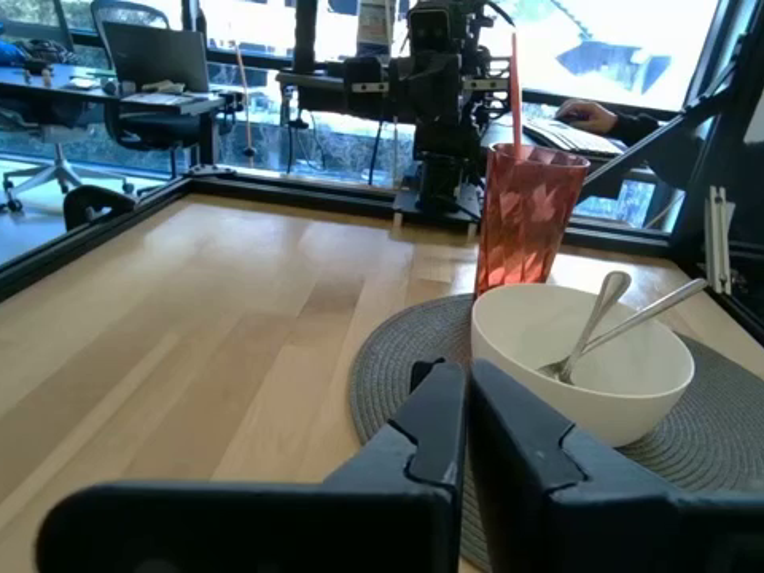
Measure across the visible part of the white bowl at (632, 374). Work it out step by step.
Actual span ≈ 15.7 cm
Edges: (491, 290), (670, 408)
Apparent span = sqrt((670 - 491)^2 + (408 - 290)^2) = 214 px
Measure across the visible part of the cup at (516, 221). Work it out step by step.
Actual span ≈ 7.8 cm
Edges: (482, 218), (566, 226)
Apparent span = sqrt((566 - 482)^2 + (226 - 218)^2) = 84 px
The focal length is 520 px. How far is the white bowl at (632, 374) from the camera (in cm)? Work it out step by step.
Distance = focal length * actual span / apparent span = 520 * 15.7 / 214 = 38.1 cm
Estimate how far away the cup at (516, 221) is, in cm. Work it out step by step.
Distance = focal length * actual span / apparent span = 520 * 7.8 / 84 = 48.3 cm
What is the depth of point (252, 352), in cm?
40.9
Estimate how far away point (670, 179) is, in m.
0.717
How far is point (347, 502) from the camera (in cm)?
3.5
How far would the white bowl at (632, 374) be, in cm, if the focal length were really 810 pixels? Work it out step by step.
Distance = focal length * actual span / apparent span = 810 * 15.7 / 214 = 59.4 cm
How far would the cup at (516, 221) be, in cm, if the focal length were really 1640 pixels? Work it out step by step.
Distance = focal length * actual span / apparent span = 1640 * 7.8 / 84 = 152.3 cm
